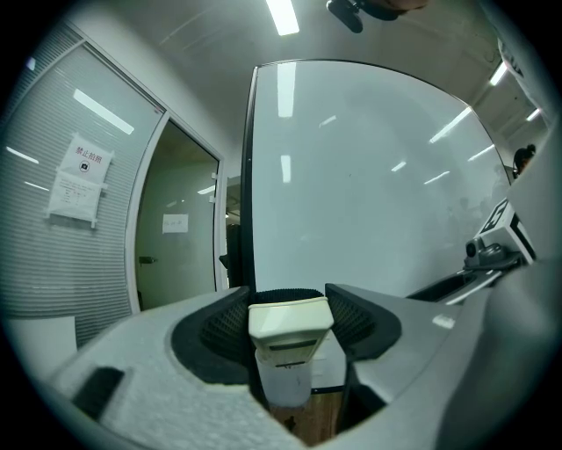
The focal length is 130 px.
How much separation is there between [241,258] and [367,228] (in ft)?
0.633

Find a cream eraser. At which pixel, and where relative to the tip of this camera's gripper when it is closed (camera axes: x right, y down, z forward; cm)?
[291,324], offset (-0.4, -0.1, -5.1)

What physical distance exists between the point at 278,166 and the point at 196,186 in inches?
55.86

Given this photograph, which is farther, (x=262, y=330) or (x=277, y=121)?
(x=277, y=121)

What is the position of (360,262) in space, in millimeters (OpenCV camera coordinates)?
(114, 57, 174)

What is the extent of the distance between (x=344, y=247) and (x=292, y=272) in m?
0.084

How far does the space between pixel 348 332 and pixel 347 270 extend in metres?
0.125

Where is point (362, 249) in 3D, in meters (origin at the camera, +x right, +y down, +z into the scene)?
(0.117, 0.037, 0.177)

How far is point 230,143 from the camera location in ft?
5.481

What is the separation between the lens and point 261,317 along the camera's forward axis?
0.206 feet

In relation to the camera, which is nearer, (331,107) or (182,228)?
(331,107)

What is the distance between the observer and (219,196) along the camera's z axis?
1.501 metres

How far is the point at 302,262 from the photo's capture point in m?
0.184

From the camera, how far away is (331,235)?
0.607 feet

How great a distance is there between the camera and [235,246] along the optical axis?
18.7 cm

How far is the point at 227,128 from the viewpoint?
1562 millimetres

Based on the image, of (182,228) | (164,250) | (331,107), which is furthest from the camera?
(182,228)

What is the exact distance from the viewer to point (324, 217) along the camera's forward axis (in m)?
0.190
